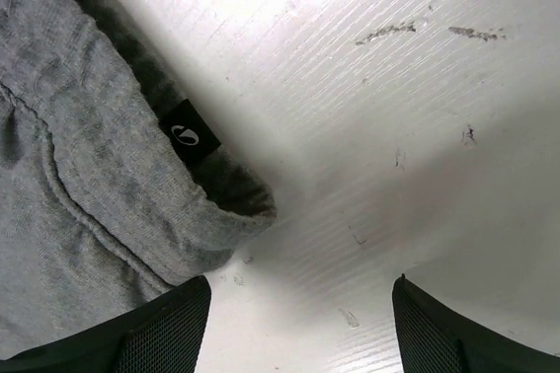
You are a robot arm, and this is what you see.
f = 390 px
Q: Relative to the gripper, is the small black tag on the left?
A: Yep.
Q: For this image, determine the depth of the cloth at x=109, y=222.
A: 5.9 inches.
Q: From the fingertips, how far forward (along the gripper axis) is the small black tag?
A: 1.0 inches.
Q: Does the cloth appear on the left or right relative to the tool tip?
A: Left.
